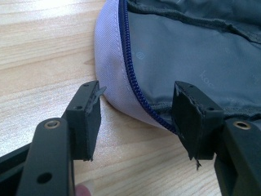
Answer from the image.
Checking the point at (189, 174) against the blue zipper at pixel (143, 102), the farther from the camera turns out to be the point at (189, 174).
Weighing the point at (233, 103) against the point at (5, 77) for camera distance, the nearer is the point at (5, 77).
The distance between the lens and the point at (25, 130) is 10.3 cm.
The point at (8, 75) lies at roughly 11.1 cm from the camera.
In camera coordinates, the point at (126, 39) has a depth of 8.5 cm.
